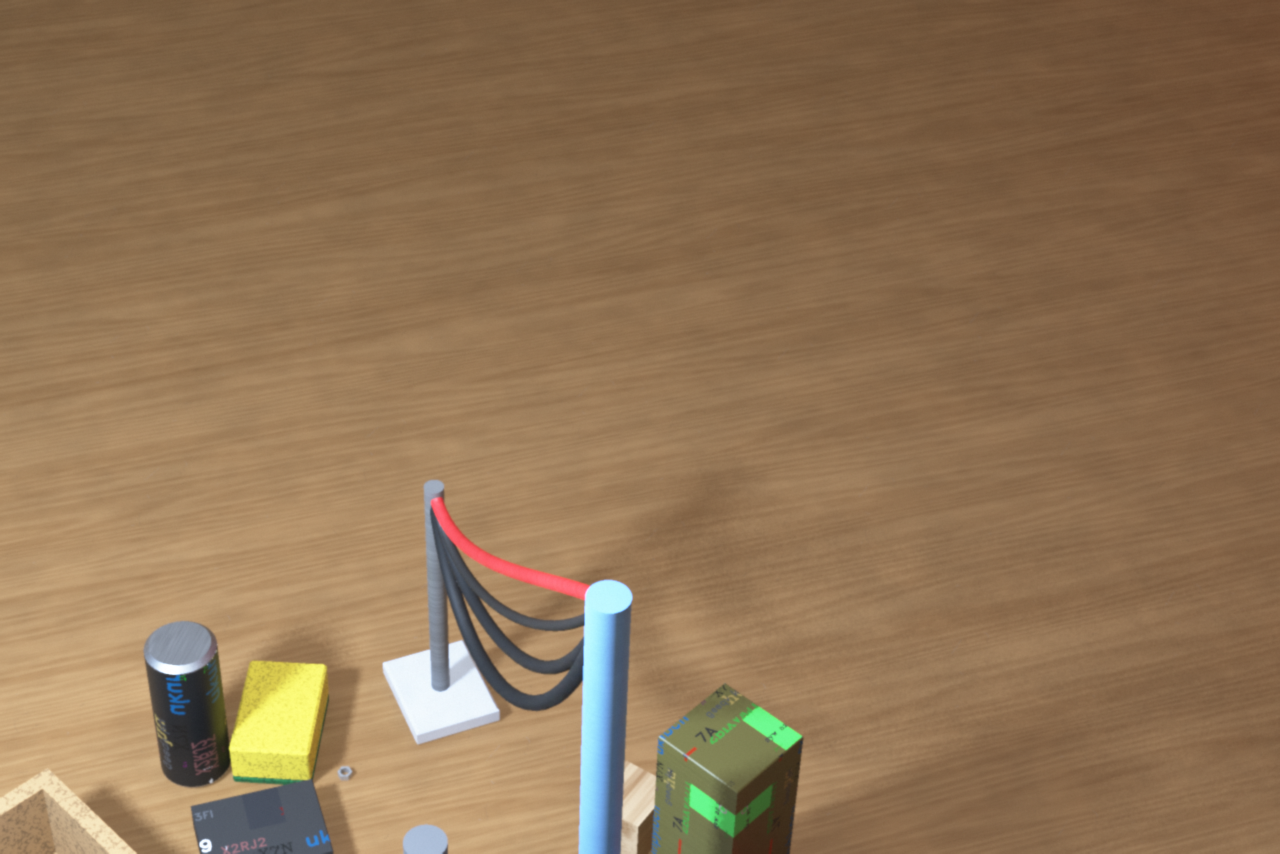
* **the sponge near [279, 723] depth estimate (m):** 1.78
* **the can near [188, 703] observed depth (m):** 1.72
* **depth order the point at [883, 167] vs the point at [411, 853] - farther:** point at [883, 167]
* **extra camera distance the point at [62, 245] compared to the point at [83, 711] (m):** 0.45
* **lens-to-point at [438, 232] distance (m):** 2.32
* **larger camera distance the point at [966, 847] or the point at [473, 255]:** point at [473, 255]
